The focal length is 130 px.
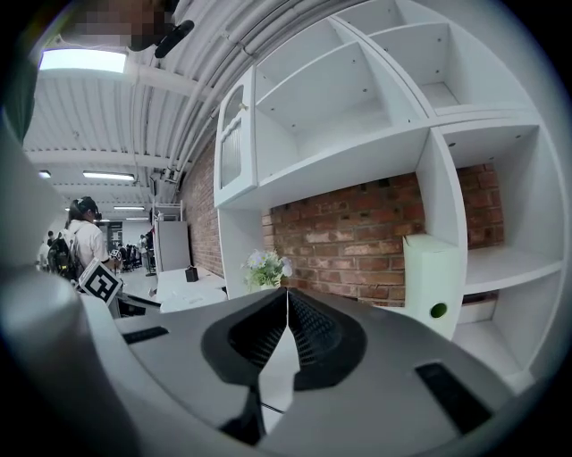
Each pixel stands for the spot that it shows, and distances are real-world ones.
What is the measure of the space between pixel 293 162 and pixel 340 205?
0.862 ft

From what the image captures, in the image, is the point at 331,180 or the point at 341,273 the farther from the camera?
the point at 341,273

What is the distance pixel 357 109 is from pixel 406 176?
310 mm

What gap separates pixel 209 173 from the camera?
1.53 metres

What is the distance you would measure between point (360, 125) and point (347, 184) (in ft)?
0.78

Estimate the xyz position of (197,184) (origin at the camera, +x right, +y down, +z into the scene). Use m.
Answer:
(-1.470, -0.635, 1.910)

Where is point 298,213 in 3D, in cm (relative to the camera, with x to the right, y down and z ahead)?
(5.1, -4.9, 67.6)

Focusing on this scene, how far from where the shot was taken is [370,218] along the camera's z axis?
0.47 m

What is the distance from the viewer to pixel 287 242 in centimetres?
72.6

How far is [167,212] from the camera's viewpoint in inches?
99.71

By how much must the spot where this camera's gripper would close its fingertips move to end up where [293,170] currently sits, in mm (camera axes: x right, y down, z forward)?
(20, -177, 194)

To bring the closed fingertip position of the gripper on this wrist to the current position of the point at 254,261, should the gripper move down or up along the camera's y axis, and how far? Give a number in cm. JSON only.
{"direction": "down", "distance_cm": 8.4}

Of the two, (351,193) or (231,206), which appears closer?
(351,193)

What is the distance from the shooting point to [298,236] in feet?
2.22

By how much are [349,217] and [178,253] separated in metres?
2.65

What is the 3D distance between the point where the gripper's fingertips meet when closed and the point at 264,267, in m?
0.38

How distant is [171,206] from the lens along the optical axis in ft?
8.06

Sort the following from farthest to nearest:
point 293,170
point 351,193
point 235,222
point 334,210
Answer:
point 235,222
point 334,210
point 351,193
point 293,170

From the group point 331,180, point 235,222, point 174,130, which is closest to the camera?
point 331,180

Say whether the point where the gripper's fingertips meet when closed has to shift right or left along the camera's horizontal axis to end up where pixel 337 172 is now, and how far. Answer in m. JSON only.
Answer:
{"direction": "right", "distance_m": 0.136}

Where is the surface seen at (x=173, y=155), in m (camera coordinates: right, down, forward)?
(-1.908, -1.135, 1.725)

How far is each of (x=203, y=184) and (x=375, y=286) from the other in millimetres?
2124

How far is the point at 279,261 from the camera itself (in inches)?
19.23

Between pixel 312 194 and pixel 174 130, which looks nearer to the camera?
pixel 312 194

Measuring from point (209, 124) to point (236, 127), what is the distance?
145.1 cm

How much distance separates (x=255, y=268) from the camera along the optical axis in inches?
17.82

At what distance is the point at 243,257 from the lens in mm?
626
